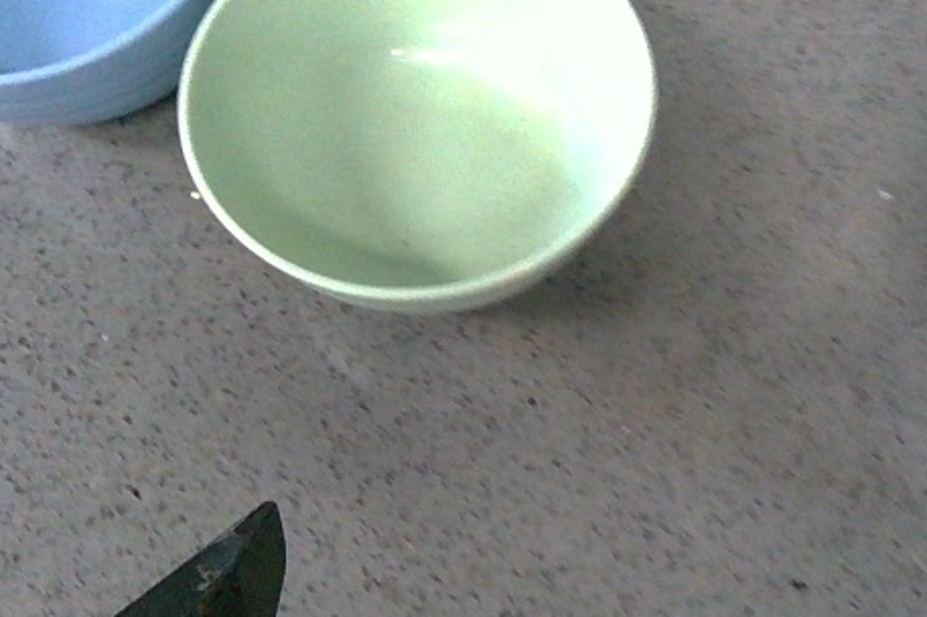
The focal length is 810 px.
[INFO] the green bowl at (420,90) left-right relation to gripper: Left.
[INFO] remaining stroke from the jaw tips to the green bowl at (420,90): 22.2 centimeters.
